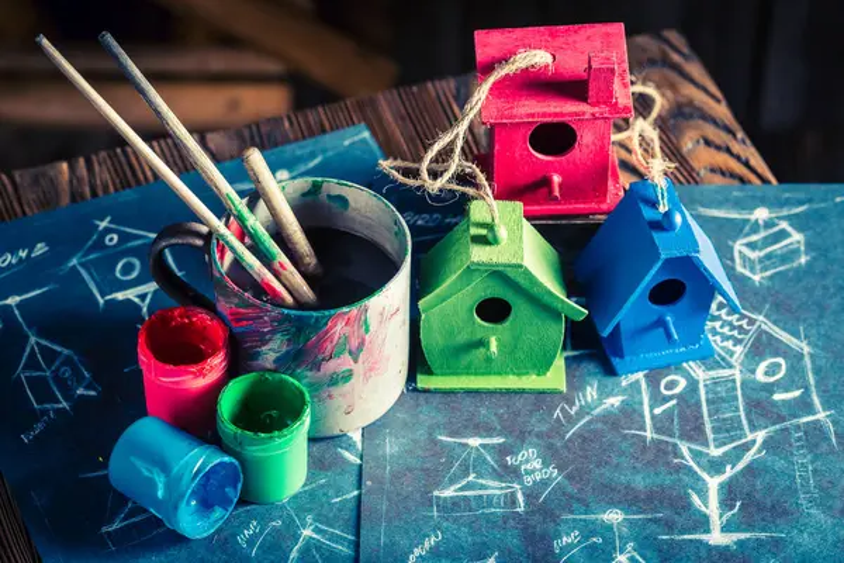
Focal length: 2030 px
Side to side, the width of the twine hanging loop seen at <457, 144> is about 5.4 cm.
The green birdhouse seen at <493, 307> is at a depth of 97.6 cm.
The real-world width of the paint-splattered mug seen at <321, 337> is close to 9.7 cm.
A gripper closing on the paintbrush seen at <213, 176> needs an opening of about 0.7 cm.
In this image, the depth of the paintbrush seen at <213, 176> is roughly 88.6 cm.
